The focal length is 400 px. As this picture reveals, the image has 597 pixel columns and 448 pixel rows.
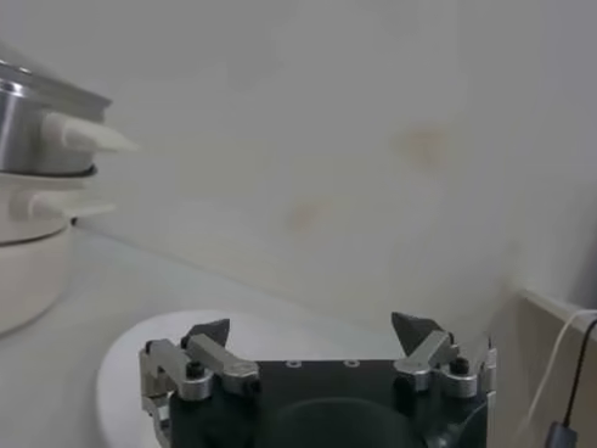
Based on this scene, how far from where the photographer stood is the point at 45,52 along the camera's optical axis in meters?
0.652

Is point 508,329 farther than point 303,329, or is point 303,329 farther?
point 508,329

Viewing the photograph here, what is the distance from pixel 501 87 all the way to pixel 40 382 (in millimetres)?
720

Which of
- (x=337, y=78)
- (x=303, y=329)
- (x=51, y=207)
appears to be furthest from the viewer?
(x=337, y=78)

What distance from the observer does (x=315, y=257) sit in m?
0.682

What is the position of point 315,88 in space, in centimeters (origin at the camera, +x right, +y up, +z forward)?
(2.7, 21.8, 64.9)

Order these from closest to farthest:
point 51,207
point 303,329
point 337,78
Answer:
point 51,207 < point 303,329 < point 337,78

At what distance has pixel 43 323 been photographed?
1.246ft

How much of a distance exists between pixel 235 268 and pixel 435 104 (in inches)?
16.80

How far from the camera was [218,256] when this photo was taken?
0.678m

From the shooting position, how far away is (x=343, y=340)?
1.962 ft

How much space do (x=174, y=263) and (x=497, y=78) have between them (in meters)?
0.605

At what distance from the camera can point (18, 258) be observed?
32.3 cm

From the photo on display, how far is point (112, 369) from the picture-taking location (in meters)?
0.309

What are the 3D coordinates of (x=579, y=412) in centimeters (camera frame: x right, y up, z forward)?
(35.4, -23.7, 49.8)

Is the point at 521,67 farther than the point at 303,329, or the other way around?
the point at 521,67

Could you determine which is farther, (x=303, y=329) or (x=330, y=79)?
(x=330, y=79)

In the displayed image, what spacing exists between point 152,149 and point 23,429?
1.576 ft

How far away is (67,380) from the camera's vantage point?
31.6 centimetres

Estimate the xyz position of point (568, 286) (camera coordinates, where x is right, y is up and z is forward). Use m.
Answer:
(0.469, -0.109, 0.692)

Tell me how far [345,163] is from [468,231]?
23.9 centimetres

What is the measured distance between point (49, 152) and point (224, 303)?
0.318m

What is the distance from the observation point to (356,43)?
2.103ft
